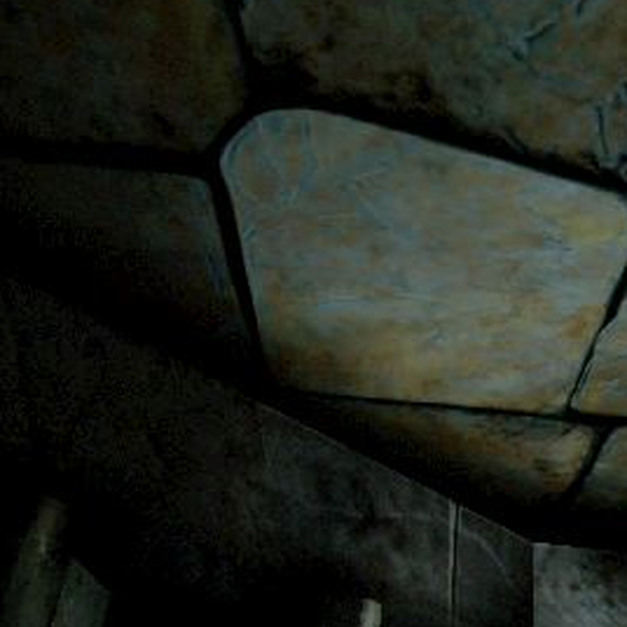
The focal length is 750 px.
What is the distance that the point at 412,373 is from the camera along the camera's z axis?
3.53 feet

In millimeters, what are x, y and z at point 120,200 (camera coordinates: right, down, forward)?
(-216, -127, 872)

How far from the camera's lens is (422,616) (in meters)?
1.13

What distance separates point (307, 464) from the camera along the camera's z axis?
110 cm

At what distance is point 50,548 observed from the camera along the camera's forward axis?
816 mm

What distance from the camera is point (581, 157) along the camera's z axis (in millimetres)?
711

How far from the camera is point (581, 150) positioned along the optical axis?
2.31ft

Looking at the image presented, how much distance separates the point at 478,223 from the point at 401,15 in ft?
0.84

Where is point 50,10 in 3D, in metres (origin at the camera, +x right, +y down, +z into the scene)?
(-0.23, -0.26, 0.68)

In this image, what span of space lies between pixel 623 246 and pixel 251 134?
41 centimetres

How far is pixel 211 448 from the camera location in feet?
3.29

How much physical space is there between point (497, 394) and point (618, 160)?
46cm

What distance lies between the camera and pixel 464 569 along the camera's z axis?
48.3 inches

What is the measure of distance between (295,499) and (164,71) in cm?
61

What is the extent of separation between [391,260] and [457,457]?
53cm

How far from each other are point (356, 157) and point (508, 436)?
24.3 inches

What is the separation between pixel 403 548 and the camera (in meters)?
1.16

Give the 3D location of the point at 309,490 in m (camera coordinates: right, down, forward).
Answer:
(0.00, 0.26, 1.08)
